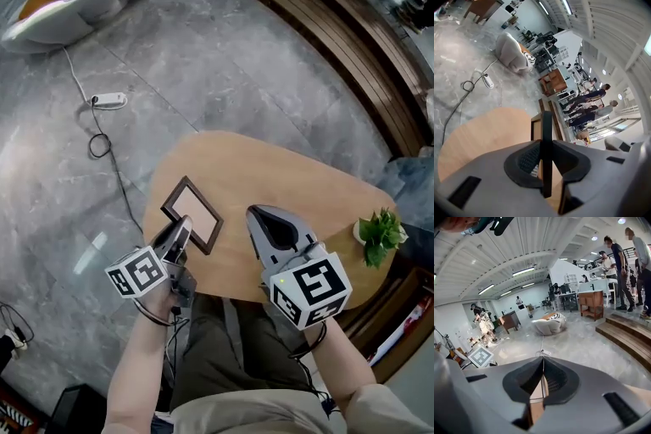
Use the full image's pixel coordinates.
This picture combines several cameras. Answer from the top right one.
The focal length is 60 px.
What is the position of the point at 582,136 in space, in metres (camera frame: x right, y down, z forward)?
(2.019, 1.441, 2.760)

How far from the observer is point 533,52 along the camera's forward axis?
2.63m

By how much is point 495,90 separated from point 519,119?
0.68 meters

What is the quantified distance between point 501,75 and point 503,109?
931mm

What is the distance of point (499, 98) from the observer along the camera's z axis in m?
0.72

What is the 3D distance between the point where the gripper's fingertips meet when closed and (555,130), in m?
1.58

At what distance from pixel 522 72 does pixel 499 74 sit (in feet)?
1.66

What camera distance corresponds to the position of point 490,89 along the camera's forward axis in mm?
638

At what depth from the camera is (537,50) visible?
2626 millimetres

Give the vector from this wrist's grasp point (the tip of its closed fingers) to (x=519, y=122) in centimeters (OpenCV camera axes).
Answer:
(-12.3, 1.3, 18.1)

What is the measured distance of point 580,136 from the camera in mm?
2794

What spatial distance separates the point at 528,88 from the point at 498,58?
84.9cm

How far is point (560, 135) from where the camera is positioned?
1.52 m

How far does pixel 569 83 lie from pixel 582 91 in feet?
3.07

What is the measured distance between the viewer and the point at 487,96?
58.5 centimetres

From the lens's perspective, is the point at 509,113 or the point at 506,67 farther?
the point at 506,67

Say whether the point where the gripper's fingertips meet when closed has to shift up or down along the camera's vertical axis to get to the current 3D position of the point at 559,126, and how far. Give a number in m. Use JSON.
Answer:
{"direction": "down", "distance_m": 0.426}

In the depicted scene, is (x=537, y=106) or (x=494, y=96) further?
(x=537, y=106)

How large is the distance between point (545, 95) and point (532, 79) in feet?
2.19

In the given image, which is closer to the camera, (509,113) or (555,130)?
(509,113)

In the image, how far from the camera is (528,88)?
4.510ft

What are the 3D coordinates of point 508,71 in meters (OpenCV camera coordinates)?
(-0.626, -0.673, 1.007)

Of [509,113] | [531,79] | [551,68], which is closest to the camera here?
[509,113]

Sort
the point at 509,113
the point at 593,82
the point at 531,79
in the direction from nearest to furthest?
1. the point at 509,113
2. the point at 531,79
3. the point at 593,82

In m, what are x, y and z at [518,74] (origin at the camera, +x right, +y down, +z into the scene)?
(-0.516, -0.719, 1.246)

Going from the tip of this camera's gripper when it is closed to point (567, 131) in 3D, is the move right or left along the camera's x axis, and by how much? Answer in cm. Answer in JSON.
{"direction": "right", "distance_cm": 74.0}

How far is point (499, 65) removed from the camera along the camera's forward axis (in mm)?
865
